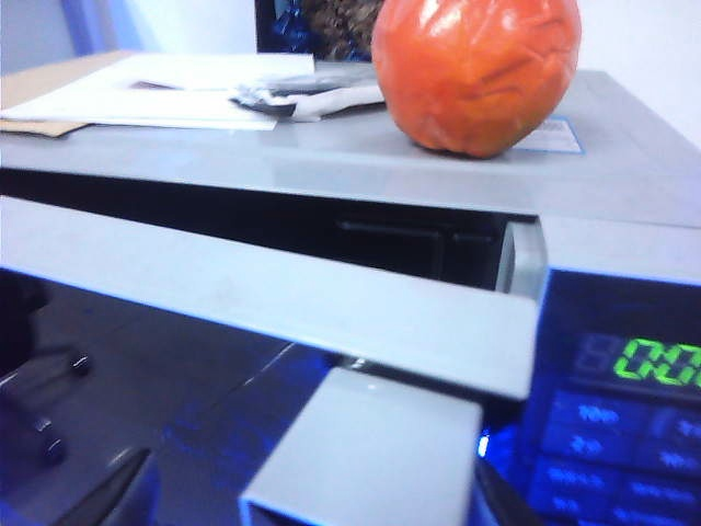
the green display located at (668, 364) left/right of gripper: Right.
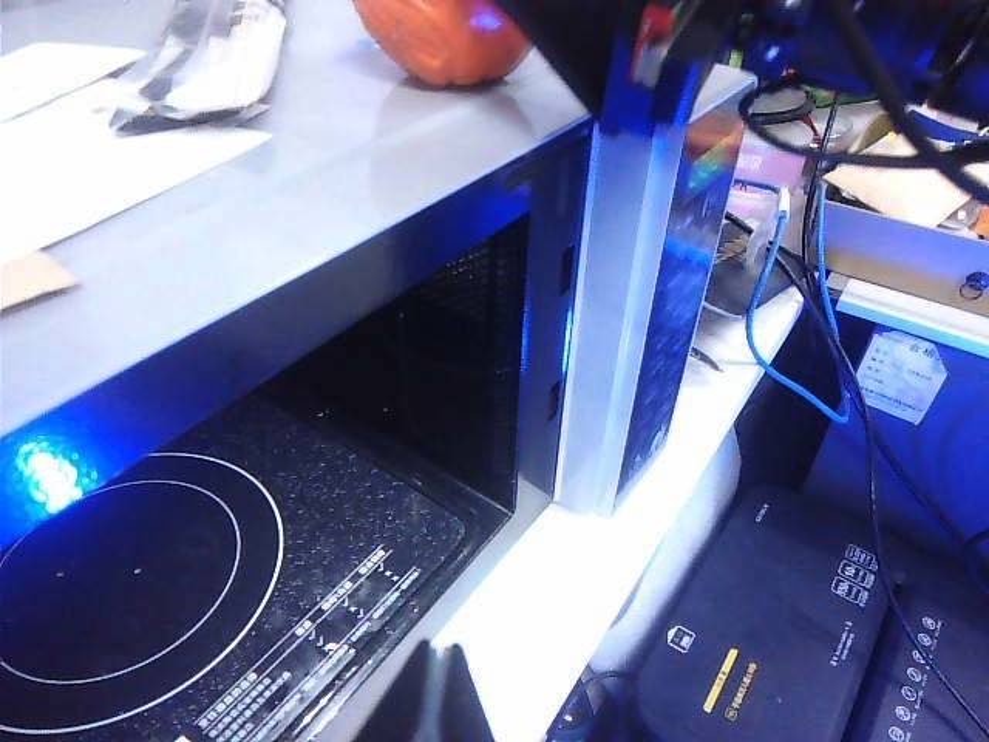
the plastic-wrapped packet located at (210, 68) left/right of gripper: Left.
